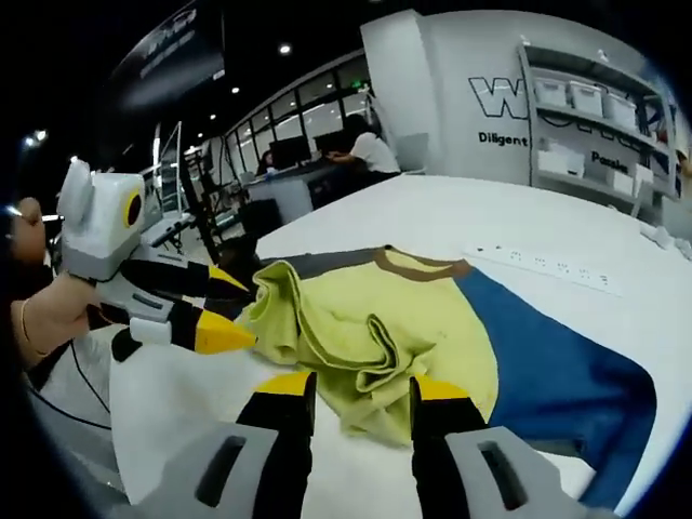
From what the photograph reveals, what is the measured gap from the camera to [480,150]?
74.60 inches

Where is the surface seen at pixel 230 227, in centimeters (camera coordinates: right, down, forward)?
(-218.1, -73.9, 341.0)

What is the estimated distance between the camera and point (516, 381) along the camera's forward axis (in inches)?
5.48

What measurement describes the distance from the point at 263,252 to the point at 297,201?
5.680 feet

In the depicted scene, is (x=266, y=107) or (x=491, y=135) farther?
(x=266, y=107)

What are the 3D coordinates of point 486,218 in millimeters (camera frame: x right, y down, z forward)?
(271, -111, 426)

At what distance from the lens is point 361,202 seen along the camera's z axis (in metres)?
0.652

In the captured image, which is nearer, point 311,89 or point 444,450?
point 444,450

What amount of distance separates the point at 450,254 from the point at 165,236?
597 mm

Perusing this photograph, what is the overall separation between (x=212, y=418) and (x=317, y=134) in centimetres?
415.4

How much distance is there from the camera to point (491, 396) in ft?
0.444

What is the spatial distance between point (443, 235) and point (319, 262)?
22.3 cm

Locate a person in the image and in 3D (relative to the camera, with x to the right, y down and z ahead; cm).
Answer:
(362, 146), at (3.3, -108.6, 178.5)

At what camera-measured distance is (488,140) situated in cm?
178.2

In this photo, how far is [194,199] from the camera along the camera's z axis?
0.537 m

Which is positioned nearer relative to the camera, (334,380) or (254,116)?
(334,380)

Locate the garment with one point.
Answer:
(378, 323)

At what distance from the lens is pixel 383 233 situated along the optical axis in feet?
1.430

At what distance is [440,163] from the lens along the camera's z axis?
2131 mm
